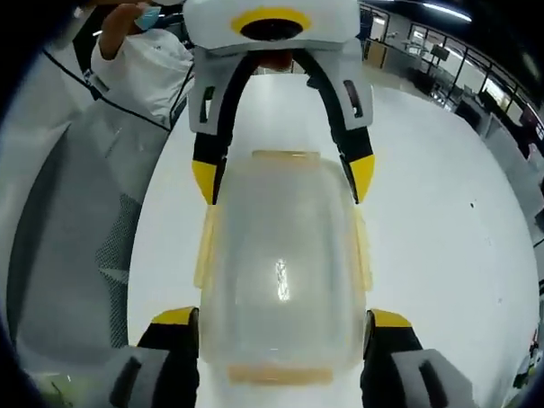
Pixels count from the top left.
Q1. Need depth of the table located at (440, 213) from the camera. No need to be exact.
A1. Approx. 0.22 m.

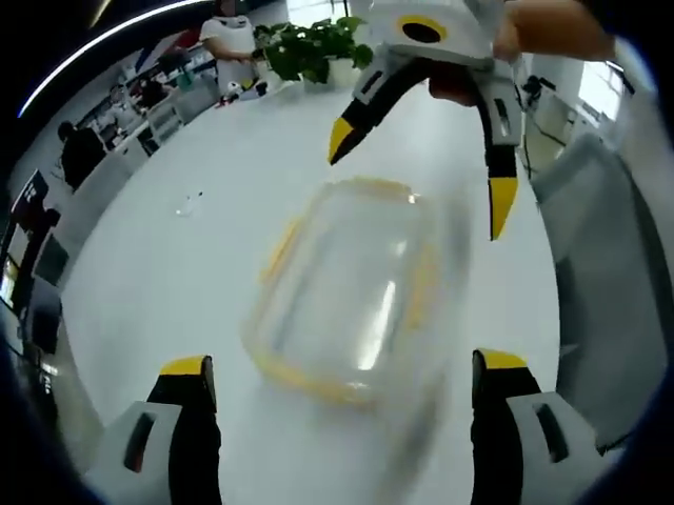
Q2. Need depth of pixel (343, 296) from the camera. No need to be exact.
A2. Approx. 0.22 m.

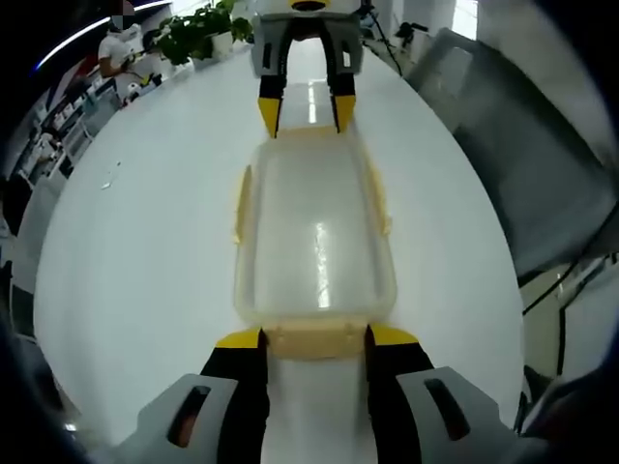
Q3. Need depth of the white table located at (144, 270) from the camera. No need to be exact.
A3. Approx. 0.16 m.

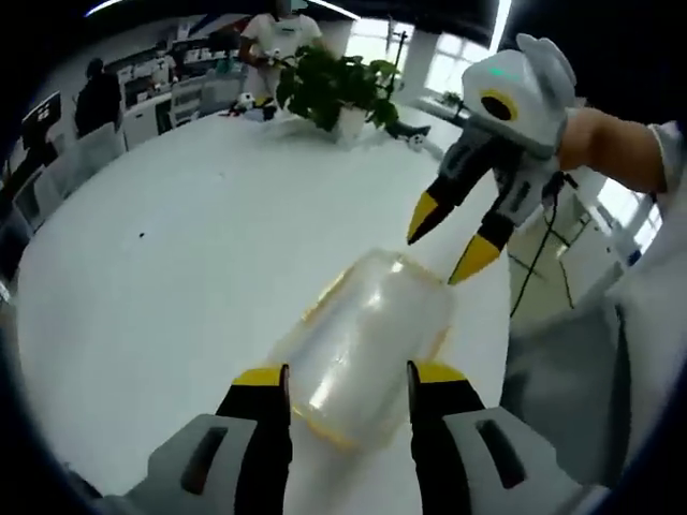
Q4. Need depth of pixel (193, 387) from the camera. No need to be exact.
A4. Approx. 0.17 m.

